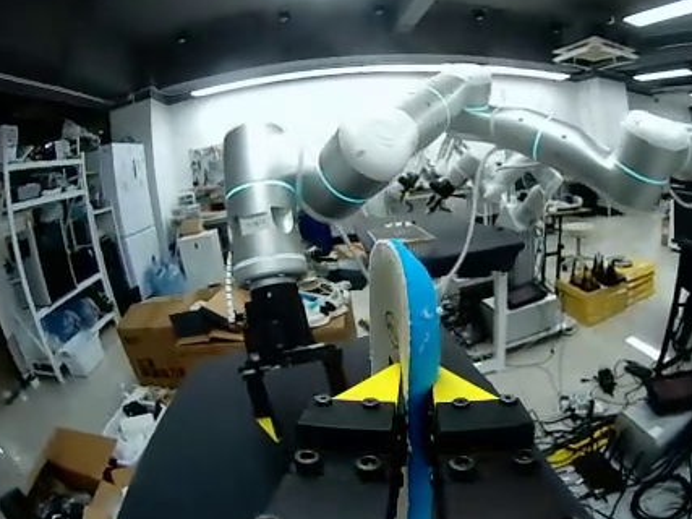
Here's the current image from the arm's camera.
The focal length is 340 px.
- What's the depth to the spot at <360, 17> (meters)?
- 3.864 m
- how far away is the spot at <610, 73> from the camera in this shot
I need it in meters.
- 3.960 m
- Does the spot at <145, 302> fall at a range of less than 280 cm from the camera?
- yes
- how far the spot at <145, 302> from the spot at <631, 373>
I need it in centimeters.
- 286.5 cm
